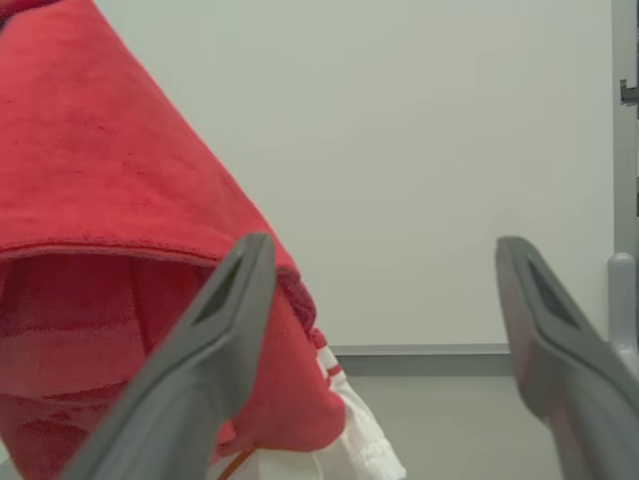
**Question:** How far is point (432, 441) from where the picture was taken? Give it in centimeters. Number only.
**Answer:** 86.7

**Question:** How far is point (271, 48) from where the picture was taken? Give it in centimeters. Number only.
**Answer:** 85.7

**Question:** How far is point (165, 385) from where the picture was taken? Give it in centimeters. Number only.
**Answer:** 7.9

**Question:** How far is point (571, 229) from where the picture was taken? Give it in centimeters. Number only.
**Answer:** 82.7

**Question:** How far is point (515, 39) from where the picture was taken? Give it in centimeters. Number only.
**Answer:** 75.1

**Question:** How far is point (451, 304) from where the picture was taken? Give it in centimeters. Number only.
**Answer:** 93.3

